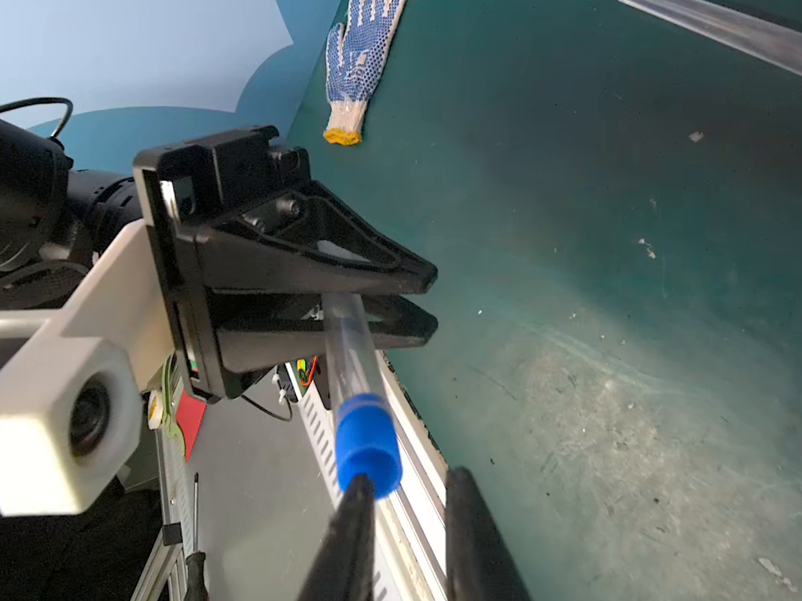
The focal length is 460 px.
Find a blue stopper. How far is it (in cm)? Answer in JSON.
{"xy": [364, 434], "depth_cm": 10.1}
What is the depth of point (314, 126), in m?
0.606
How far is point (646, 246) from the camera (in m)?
0.256
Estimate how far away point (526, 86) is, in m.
0.340
